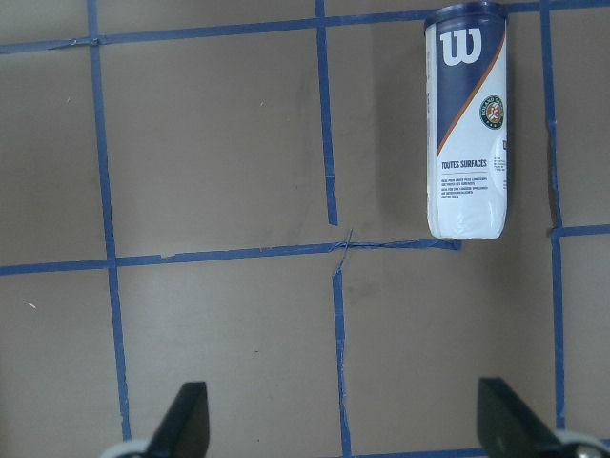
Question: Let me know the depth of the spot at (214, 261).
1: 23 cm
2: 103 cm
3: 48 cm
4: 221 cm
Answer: 3

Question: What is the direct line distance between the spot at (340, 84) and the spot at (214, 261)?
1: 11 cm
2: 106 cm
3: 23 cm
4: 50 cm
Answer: 3

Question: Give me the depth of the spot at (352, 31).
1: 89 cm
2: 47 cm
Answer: 2

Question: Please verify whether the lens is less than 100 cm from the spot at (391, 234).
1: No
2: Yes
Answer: 2

